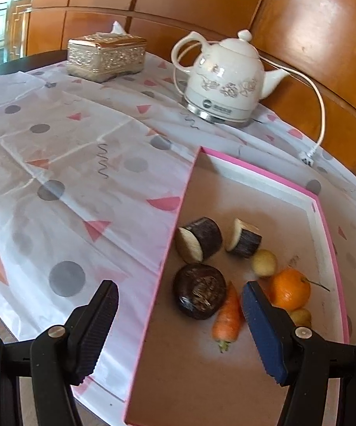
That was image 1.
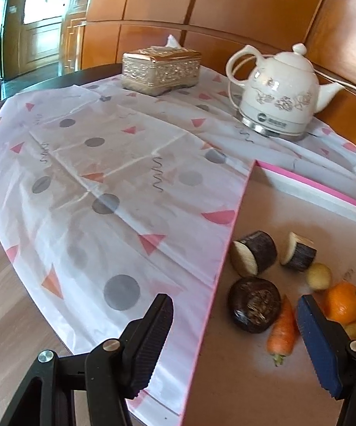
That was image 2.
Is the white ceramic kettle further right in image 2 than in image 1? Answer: Yes.
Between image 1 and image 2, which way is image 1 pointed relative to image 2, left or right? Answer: Right.
